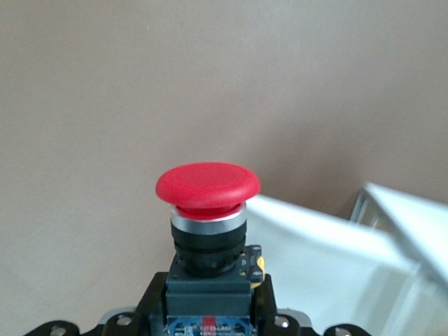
What is the true 3D distance from point [164, 287] to point [101, 111]? Roughly is fine. -> Somewhere around 38 centimeters.
The red button at pixel [208, 185] is less than 6 centimeters from camera, true? -> no
What's the z-distance of point [46, 15] from the camera? Roughly is fine. -> It's roughly 45 centimeters from the lens.
Point [386, 219] or point [164, 287]: which one is farther away from the camera? -> My answer is point [386, 219].
Which is closest to the camera between point [43, 244] and point [265, 39]? -> Point [265, 39] is closer.
How far does the camera sit from point [86, 271]? Roughly is fine. -> 54 centimeters, roughly.
